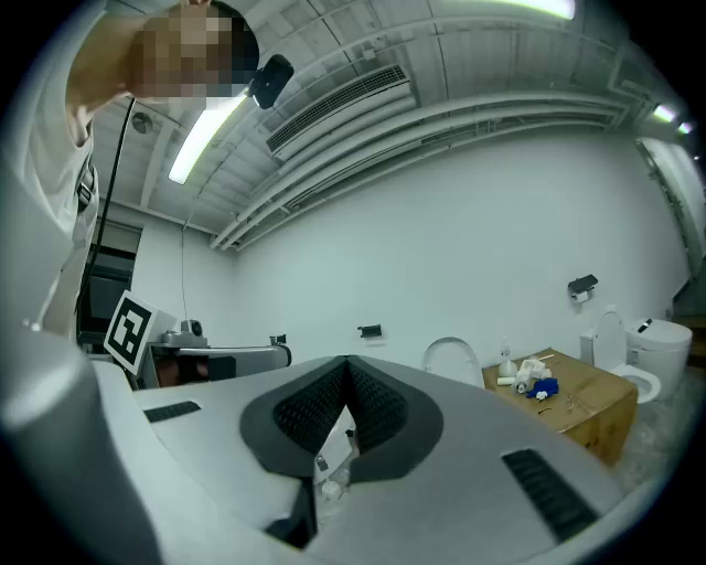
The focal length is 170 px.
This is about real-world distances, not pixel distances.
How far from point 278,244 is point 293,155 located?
115.7 cm

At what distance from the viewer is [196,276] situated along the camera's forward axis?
1.980 m

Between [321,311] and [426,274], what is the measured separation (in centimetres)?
104.2

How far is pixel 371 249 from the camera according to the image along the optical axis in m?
1.502

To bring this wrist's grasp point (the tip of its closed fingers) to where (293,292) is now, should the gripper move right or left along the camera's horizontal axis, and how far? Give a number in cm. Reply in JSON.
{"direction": "left", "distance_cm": 64.0}

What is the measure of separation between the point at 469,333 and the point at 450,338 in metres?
0.289

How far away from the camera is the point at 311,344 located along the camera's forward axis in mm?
1630

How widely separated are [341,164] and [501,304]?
177.2 cm

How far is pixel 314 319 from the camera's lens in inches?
65.46

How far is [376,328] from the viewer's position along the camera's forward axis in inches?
52.16

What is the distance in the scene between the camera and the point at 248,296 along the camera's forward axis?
2299mm

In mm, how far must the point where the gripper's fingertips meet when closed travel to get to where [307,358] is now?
1784

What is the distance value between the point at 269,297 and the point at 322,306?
882 millimetres

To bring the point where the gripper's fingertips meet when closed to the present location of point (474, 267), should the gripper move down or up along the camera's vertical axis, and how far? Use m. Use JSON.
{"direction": "up", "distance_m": 0.118}

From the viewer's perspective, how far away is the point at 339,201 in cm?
178.5

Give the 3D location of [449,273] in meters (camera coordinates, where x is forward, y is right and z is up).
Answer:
(1.165, 0.761, 0.024)

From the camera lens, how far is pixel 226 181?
160.9 cm

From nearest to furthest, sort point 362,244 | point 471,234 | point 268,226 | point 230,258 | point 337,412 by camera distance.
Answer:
point 337,412
point 471,234
point 362,244
point 268,226
point 230,258

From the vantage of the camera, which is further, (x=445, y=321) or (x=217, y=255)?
(x=217, y=255)

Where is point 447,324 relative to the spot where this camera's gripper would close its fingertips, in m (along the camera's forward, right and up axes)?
(1.004, 0.730, -0.310)

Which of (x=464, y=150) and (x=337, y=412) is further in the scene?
(x=464, y=150)

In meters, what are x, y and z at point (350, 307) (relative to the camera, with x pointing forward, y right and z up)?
(1.502, 0.001, -0.284)

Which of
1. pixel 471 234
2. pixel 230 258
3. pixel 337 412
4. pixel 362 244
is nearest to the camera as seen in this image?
pixel 337 412

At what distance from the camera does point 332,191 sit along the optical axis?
1.768 m

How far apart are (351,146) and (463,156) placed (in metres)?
1.088

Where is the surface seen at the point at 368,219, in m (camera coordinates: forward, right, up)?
(1.570, 0.184, 0.559)
